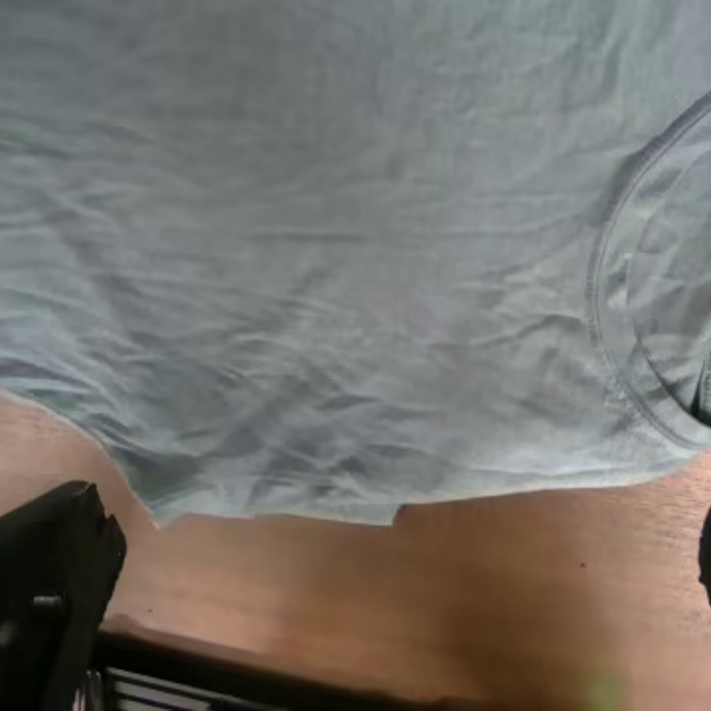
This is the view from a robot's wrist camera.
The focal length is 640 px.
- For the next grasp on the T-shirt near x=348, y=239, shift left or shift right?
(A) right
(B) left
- (B) left
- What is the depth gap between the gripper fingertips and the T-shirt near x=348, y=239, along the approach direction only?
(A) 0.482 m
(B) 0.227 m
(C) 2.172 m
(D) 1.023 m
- (B) 0.227 m
